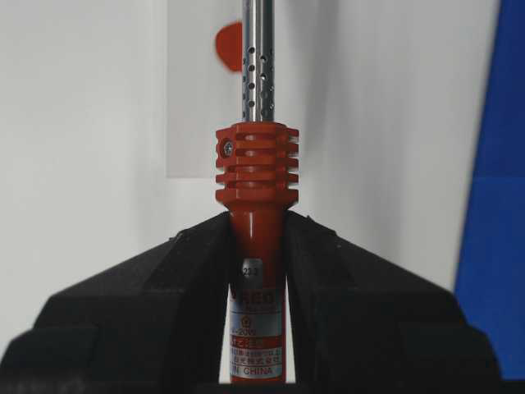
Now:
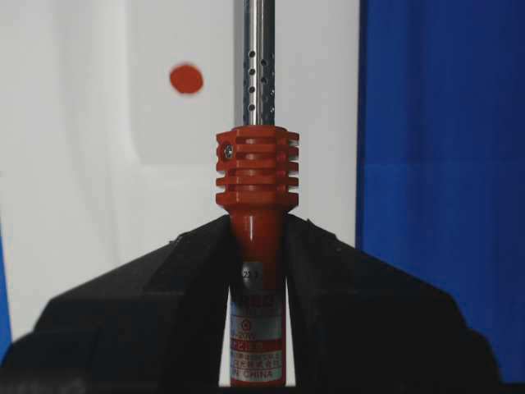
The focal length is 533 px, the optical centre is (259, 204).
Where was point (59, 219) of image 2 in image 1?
[58, 249]
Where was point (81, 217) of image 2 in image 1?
[88, 248]
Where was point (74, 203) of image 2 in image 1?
[78, 229]
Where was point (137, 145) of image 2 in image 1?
[169, 152]
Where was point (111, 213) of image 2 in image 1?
[129, 244]
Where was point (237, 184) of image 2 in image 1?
moved
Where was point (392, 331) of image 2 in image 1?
on the gripper
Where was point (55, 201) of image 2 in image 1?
[52, 225]
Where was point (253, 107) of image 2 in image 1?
moved
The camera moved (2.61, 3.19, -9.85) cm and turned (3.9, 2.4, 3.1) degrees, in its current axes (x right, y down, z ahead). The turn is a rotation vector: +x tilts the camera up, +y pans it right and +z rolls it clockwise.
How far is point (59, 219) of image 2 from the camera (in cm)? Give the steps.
In image 1: (58, 249)
Lens distortion: small
Without the rotation = (58, 249) rotated by (-3.9, -2.4, -3.1) degrees = (34, 299)
Shift in y = 299 - 219 = 80 px
Pixels from centre = 299 - 204 = 95 px
Depth = (focal length · move down - pixels from centre · move ahead) / shift = (533 · 3.19 - 95 · (-9.85)) / 80 = (1700.27 - (-935.75)) / 80 = 2636.02 / 80 = 33.0 cm
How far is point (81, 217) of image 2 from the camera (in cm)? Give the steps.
In image 1: (88, 248)
Lens distortion: small
Without the rotation = (88, 248) rotated by (-3.9, -2.4, -3.1) degrees = (65, 296)
Shift in y = 296 - 217 = 79 px
Pixels from centre = 296 - 204 = 92 px
Depth = (focal length · move down - pixels from centre · move ahead) / shift = (533 · 3.19 - 92 · (-9.85)) / 79 = (1700.27 - (-906.2)) / 79 = 2606.47 / 79 = 33.0 cm
